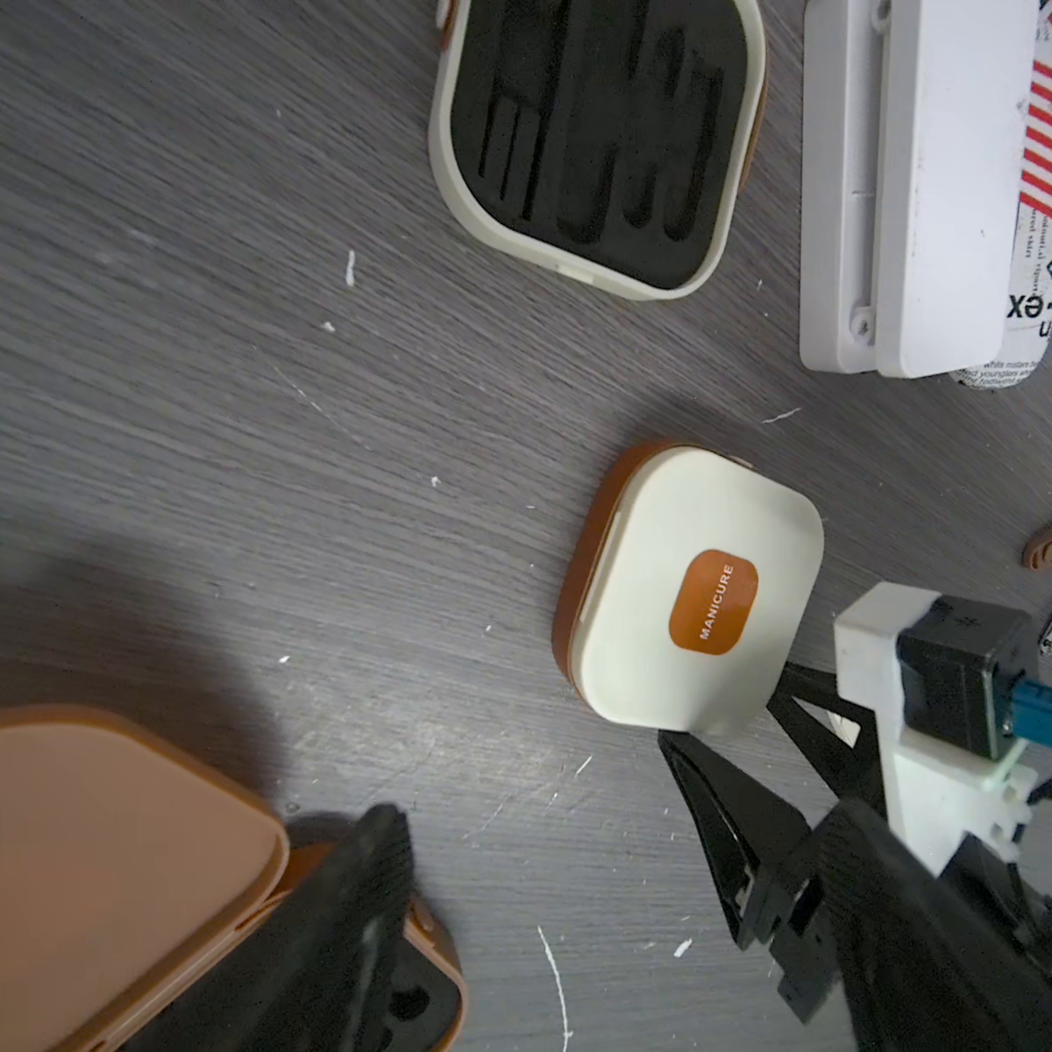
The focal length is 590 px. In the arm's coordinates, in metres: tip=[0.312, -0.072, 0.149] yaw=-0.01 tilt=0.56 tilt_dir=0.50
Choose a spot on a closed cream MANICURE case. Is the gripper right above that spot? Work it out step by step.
Closed cream MANICURE case: at (694, 593)
Spot straight below the gripper: (423, 589)
Error right in the picture: about 0.097 m
Error up in the picture: about -0.009 m
Picture right, in the arm's axes = (cos(yaw), sin(yaw)) = (cos(-0.01), sin(-0.01)) = (1.000, -0.010)
Picture up, in the arm's axes = (-sin(yaw), cos(yaw)) = (0.010, 1.000)
Move = error right * picture right + error up * picture up = 0.097 * (1.000, -0.010) + (-0.009) * (0.010, 1.000) = (0.097, -0.010) m
Goal = tip + move = (0.312, -0.072) + (0.097, -0.010) = (0.409, -0.082) m
Length of the move = sqrt(0.097^2 + (-0.010)^2) = 0.098 m
Lined up (within 0.02 m)? 0.098 >= 0.02, so no
